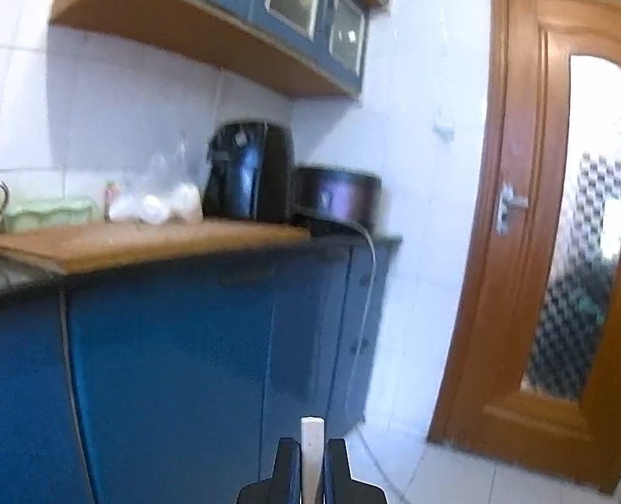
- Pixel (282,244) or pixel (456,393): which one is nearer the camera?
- Pixel (282,244).
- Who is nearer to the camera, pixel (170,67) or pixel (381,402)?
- Pixel (170,67) is nearer.
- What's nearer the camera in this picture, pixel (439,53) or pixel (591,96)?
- Pretty sure it's pixel (591,96).
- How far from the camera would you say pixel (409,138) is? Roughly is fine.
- 1.5 m or so.
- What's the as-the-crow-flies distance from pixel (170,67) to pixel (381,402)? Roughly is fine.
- It comes to 1.5 m.
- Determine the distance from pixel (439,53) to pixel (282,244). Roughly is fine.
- roughly 1.1 m
